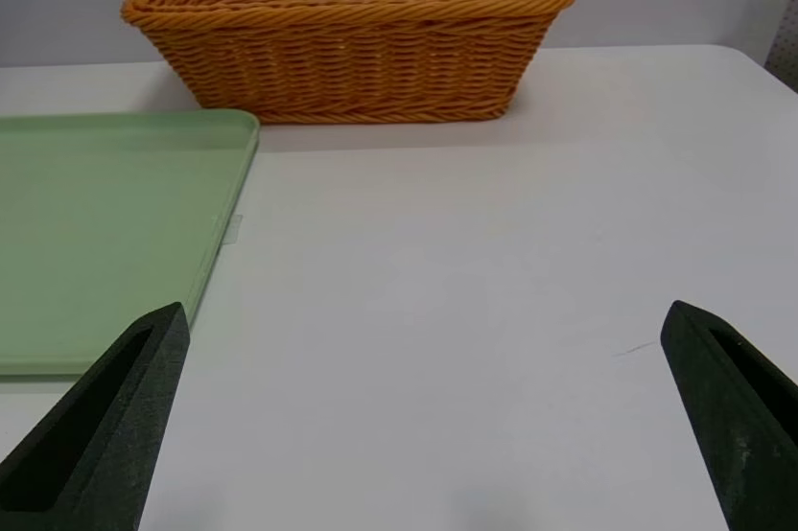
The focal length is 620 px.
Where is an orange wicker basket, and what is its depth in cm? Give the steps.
Location: (298, 60)
Edges: (168, 61), (528, 61)
Size in pixels = 528 - 168 = 360 px
True size ≈ 24.4 cm
Distance = focal length * true size / size in pixels = 620 * 24.4 / 360 = 42.0 cm
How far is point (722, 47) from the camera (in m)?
0.557
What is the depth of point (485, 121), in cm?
45.4
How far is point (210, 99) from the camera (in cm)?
44.9
